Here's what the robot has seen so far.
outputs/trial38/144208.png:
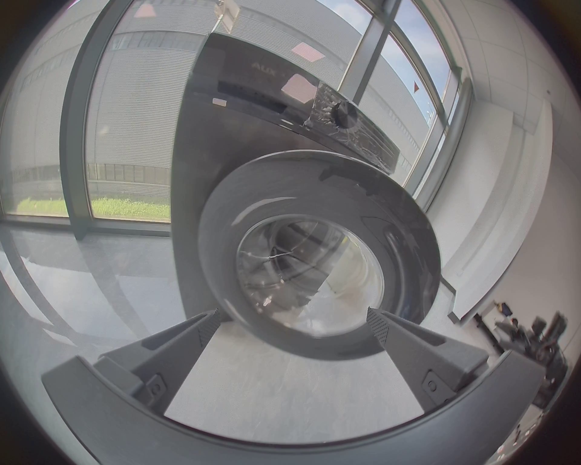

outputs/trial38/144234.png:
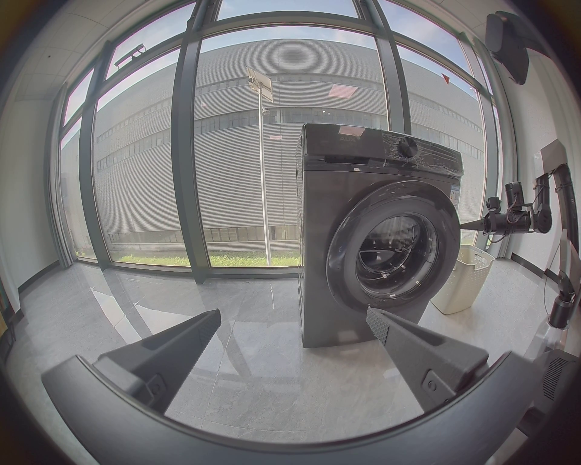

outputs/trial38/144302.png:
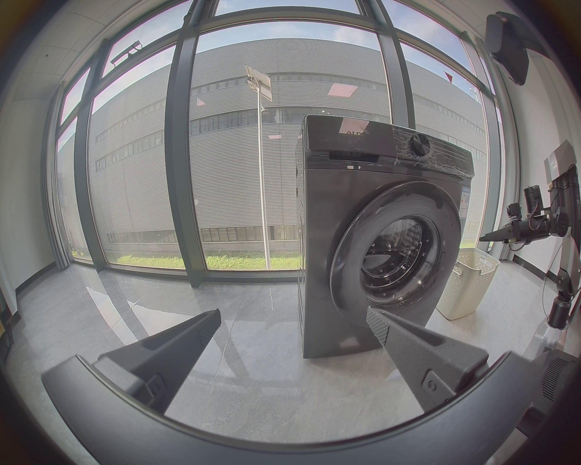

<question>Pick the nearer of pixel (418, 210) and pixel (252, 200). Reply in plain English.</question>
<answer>Weighing pixel (418, 210) against pixel (252, 200) for camera distance, the nearer is pixel (418, 210).</answer>
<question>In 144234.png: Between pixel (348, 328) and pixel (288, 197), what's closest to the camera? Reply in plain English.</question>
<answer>In the depth comparison of pixel (348, 328) and pixel (288, 197), the closer one is pixel (348, 328).</answer>
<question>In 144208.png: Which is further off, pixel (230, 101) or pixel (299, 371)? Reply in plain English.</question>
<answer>Between pixel (230, 101) and pixel (299, 371), the object deeper in the scene is pixel (299, 371).</answer>
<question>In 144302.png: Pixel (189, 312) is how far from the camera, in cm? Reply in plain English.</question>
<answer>From the lens, pixel (189, 312) is about 77.9 centimeters away.</answer>
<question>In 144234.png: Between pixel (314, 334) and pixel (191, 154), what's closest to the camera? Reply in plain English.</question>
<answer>Between pixel (314, 334) and pixel (191, 154), the lens is nearest to pixel (314, 334).</answer>
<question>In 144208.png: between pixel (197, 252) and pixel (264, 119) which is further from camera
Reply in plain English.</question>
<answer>Checking pixel (197, 252) against pixel (264, 119), the farther from the camera turns out to be pixel (197, 252).</answer>
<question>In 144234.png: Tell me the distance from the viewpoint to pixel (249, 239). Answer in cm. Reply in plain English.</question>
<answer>The camera sees pixel (249, 239) at a depth of 113.0 centimeters.</answer>
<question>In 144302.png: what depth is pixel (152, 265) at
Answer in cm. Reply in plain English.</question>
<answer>Along the camera's viewing axis, pixel (152, 265) is 112.7 centimeters out.</answer>
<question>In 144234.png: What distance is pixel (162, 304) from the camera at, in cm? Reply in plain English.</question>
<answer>Pixel (162, 304) appears at a camera distance of 80.7 centimeters.</answer>
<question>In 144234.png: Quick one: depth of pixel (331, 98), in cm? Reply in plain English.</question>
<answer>Pixel (331, 98) has a depth from the camera of 81.6 centimeters.</answer>
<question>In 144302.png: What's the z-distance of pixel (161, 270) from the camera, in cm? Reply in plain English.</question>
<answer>The picture puts pixel (161, 270) at a depth of 111.5 centimeters.</answer>
